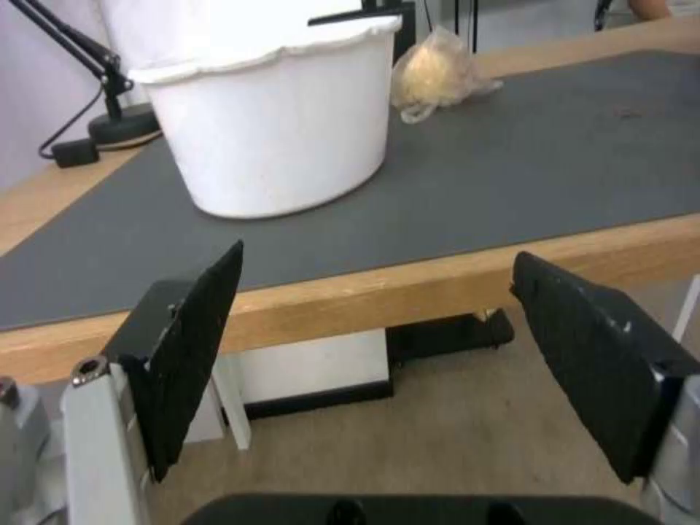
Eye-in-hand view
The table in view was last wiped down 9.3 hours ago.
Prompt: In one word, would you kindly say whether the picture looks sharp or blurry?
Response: Blurry

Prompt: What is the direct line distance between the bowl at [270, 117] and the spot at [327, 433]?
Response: 98.9 centimetres.

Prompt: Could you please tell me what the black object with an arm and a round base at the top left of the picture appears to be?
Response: A black adjustable-arm stand

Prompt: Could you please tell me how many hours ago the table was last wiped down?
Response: The table was last wiped down 9.3 hours ago.

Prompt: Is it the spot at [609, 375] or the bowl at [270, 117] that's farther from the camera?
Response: The bowl at [270, 117].

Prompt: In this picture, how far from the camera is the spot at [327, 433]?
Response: 110.9 centimetres.

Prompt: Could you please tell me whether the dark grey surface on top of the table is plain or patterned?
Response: The dark grey surface looks plain.

